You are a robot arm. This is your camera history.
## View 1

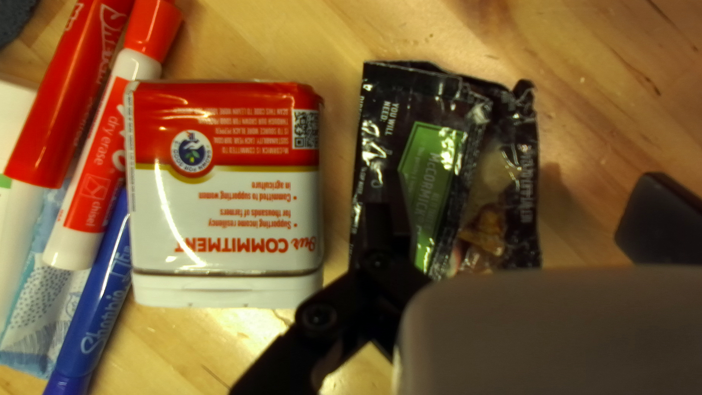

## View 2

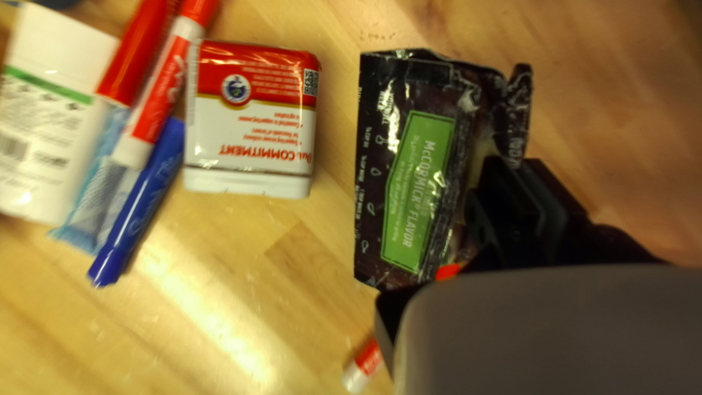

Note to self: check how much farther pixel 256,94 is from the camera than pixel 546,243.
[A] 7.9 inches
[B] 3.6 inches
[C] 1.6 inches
B
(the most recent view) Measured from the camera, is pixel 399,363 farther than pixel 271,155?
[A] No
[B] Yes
A
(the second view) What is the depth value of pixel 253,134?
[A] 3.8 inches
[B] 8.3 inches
B
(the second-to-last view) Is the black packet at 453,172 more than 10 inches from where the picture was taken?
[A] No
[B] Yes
A
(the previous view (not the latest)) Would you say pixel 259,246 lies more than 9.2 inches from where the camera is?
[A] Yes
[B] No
B
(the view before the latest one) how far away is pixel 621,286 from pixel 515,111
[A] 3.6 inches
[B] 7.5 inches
A
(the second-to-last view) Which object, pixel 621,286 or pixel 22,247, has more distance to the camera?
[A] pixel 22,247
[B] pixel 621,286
A
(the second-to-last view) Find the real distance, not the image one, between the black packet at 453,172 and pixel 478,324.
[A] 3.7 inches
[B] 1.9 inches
A
